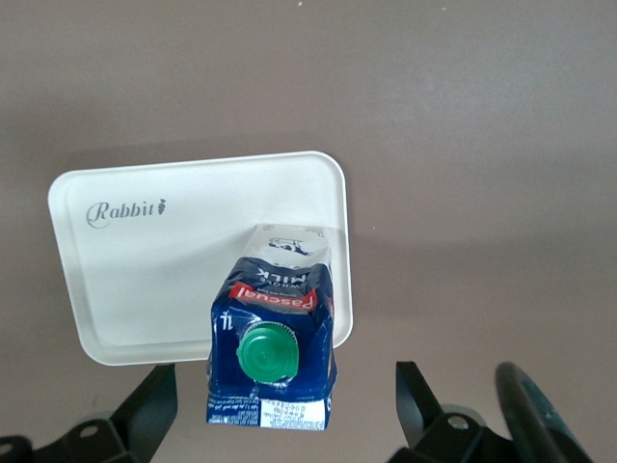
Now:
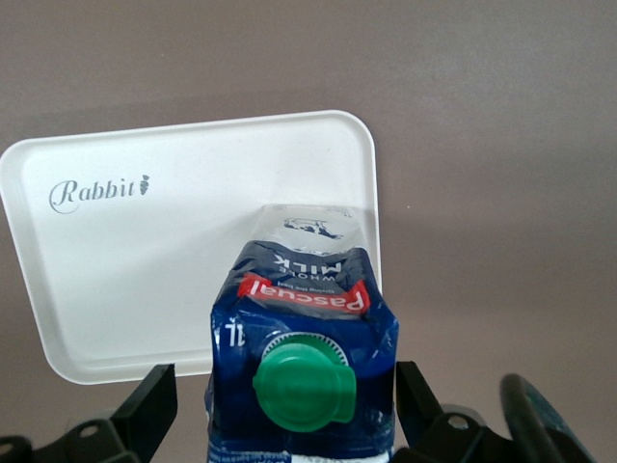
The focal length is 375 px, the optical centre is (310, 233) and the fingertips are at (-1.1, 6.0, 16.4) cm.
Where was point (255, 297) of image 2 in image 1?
[241, 298]
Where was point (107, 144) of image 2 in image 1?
[133, 174]
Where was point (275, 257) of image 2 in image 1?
[258, 269]
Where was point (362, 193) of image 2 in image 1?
[336, 216]
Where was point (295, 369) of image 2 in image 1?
[262, 344]
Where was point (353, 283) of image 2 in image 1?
[309, 290]
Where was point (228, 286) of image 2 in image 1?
[223, 291]
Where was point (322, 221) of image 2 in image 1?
[299, 241]
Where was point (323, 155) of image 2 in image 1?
[304, 185]
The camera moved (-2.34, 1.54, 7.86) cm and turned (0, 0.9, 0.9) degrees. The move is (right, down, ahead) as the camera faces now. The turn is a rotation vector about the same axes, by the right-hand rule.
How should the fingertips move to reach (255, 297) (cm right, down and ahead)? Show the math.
Same point in image 1: (241, 298)
Lens distortion: small
With the camera's turn undone = (241, 298) rotated by (0, -0.9, -0.9) degrees = (236, 299)
Shift in x = 236 - 255 = -19 px
Pixels from centre = 236 - 310 = -74 px
Depth = (focal length · move right - pixels from centre · move ahead) / shift = (375 · (-2.34) - (-74) · 7.86) / (-19) = (-877.5 - (-581.64)) / (-19) = -295.86 / (-19) = 15.6 cm
Right of the camera = (x - centre x) · depth / focal length = (255 - 310) · 15.6 / 375 = -2.3 cm
Down from the camera = (y - centre y) · depth / focal length = (297 - 233) · 15.6 / 375 = 2.7 cm
From the fingertips = (right, down, depth) - fingertips = (-2.3, 2.7, 15.6) - (-1.1, 6.0, 16.4) = (-1.2, -3.3, -0.8) cm
Between the fingers? no
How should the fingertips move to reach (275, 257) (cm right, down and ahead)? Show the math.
Same point in image 1: (258, 269)
Lens distortion: small
With the camera's turn undone = (258, 269) rotated by (0, -0.9, -0.9) degrees = (253, 270)
Shift in x = 253 - 275 = -22 px
Pixels from centre = 253 - 310 = -57 px
Depth = (focal length · move right - pixels from centre · move ahead) / shift = (375 · (-2.34) - (-57) · 7.86) / (-22) = (-877.5 - (-448.02)) / (-22) = -429.48 / (-22) = 19.5 cm
Right of the camera = (x - centre x) · depth / focal length = (275 - 310) · 19.5 / 375 = -1.8 cm
Down from the camera = (y - centre y) · depth / focal length = (257 - 233) · 19.5 / 375 = 1.2 cm
From the fingertips = (right, down, depth) - fingertips = (-1.8, 1.2, 19.5) - (-1.1, 6.0, 16.4) = (-0.7, -4.8, 3.1) cm
Between the fingers? no
